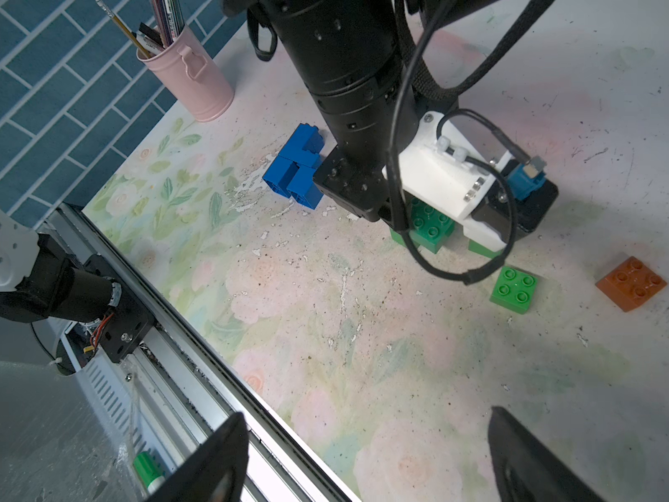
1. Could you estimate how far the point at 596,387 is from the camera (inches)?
8.3 in.
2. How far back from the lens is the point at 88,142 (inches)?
24.0 in.
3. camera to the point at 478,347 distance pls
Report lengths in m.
0.255 m.
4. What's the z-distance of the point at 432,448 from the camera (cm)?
23.9 cm.
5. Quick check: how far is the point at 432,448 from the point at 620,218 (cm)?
27.0 cm.
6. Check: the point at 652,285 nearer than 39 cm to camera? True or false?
True.
